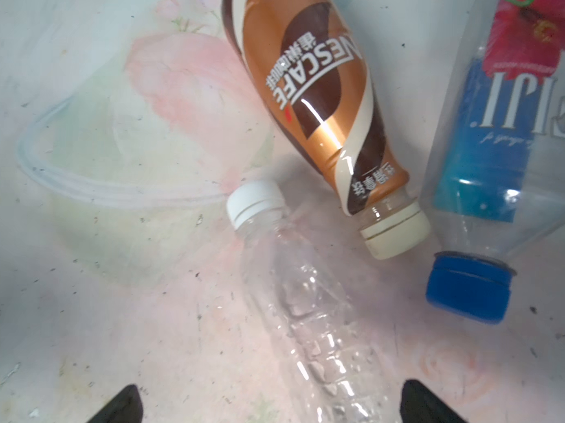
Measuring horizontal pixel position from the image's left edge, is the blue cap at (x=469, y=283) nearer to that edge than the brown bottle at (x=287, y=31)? no
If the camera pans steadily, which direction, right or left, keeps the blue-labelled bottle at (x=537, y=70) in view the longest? right
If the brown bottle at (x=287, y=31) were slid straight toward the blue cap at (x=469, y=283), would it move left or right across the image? right
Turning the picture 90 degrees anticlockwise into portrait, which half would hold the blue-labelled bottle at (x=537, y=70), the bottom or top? top
